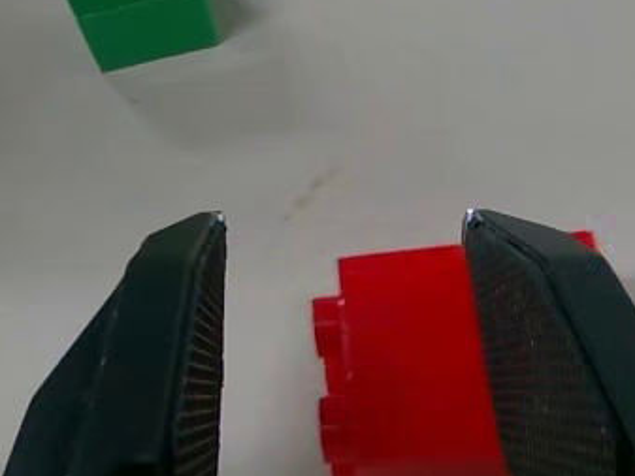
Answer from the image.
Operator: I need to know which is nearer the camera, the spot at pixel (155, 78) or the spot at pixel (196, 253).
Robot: spot at pixel (196, 253)
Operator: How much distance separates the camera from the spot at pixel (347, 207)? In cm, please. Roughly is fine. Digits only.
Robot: 15
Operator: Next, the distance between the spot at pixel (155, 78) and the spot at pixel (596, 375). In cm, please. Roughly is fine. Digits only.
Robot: 13
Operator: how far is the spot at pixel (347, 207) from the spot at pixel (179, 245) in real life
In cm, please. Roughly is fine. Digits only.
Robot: 7
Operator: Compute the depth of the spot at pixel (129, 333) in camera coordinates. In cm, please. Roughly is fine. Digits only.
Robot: 7
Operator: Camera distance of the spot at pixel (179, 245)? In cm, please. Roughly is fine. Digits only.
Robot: 8
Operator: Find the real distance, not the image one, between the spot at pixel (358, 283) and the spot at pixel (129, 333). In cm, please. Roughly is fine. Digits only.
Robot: 4
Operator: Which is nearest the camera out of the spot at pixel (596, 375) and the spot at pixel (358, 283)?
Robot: spot at pixel (596, 375)
